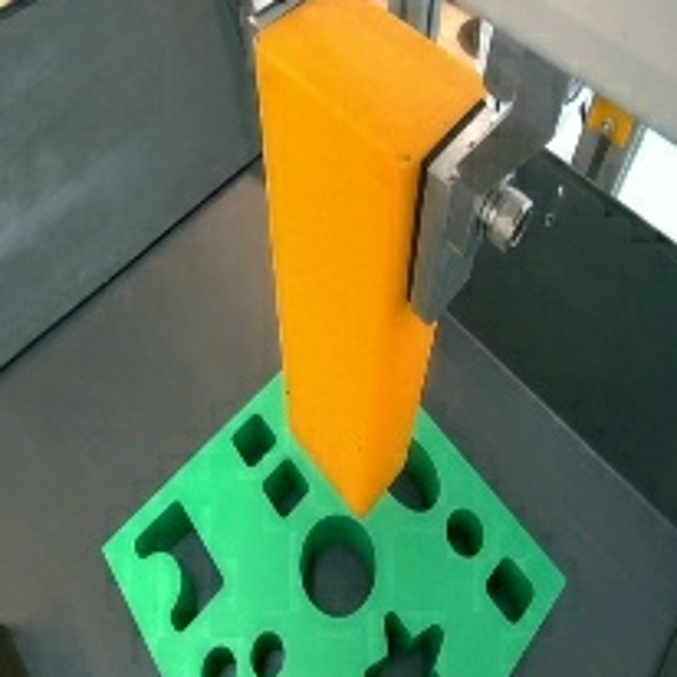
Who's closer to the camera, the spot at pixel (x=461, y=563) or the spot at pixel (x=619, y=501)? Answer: spot at pixel (x=461, y=563)
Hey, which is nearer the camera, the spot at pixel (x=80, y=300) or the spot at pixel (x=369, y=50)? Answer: spot at pixel (x=369, y=50)
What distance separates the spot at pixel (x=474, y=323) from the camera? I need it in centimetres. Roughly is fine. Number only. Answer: 48
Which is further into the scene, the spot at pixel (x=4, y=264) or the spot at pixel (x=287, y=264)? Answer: spot at pixel (x=4, y=264)
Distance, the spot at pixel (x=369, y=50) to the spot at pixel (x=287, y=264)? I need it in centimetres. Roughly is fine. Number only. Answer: 6
